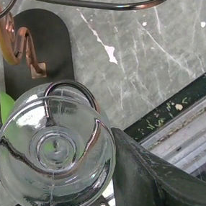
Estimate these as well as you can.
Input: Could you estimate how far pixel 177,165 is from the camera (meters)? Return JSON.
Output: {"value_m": 0.514}
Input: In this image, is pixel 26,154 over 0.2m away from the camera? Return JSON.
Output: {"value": false}
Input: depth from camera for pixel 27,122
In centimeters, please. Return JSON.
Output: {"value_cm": 12.5}
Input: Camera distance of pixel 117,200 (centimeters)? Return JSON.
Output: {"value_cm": 13.5}
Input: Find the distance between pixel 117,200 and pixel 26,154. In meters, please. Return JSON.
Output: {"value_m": 0.047}
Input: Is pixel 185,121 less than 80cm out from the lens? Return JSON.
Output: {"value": true}
